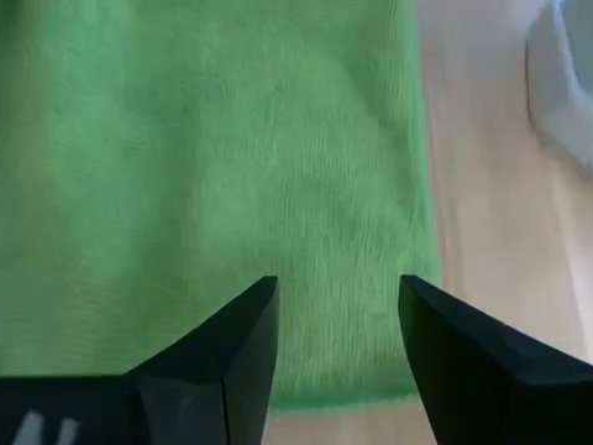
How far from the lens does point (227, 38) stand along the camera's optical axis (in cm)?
16.7

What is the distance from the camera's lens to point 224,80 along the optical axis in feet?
0.523

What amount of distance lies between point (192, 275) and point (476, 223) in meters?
0.110

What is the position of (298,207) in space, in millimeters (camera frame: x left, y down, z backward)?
(-1, -5, -143)

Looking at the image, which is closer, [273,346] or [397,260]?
[273,346]

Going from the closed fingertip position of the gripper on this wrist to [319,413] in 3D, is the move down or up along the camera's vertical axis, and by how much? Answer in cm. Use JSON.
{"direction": "down", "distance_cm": 3.7}

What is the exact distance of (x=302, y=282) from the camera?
0.133 metres

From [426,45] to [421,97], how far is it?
0.047 m

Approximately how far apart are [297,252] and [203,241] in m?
0.031

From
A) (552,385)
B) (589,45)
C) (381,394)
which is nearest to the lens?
(552,385)

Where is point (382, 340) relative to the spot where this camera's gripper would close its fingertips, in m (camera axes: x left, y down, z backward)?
(-0.015, 0.019, -0.018)

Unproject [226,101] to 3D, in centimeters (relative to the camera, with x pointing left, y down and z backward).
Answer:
(2.7, -4.6, -15.6)

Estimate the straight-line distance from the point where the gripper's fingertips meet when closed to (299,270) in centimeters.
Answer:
2.8

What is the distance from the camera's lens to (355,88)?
167 mm

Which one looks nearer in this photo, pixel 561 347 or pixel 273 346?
pixel 273 346

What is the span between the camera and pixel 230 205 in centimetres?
13.9

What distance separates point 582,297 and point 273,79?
14.9cm

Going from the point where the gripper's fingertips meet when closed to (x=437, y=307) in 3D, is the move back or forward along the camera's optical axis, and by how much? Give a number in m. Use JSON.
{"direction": "back", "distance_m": 0.027}

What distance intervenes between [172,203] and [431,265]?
94 millimetres

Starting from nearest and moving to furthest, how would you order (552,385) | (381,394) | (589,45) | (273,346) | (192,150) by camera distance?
(552,385), (273,346), (381,394), (192,150), (589,45)

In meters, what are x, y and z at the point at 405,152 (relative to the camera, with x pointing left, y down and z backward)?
(-0.043, -0.028, -0.159)

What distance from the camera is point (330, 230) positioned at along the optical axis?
0.464 ft

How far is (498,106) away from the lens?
0.635ft

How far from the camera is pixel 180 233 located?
5.24 inches

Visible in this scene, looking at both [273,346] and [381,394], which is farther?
[381,394]

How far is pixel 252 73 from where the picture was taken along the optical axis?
163 millimetres

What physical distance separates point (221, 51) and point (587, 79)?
0.158m
